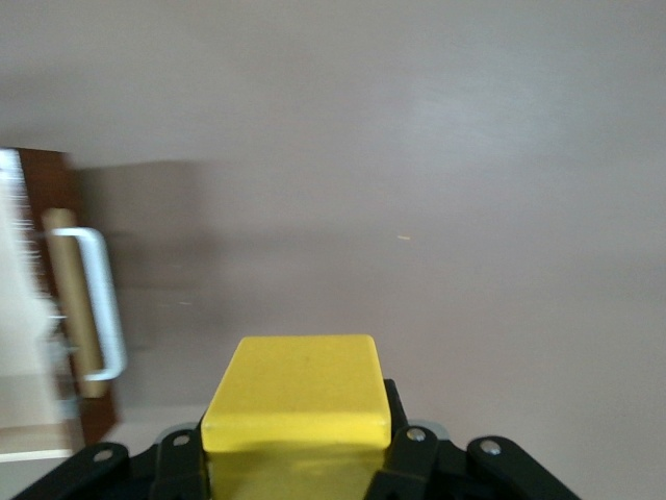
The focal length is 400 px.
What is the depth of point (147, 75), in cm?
50.3
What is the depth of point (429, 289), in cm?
52.5
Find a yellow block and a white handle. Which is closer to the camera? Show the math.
Yellow block: pixel (297, 424), depth ~ 10.6 cm
White handle: pixel (91, 242), depth ~ 41.0 cm
Depths: 10.6 < 41.0
Answer: yellow block
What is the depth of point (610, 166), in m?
0.478
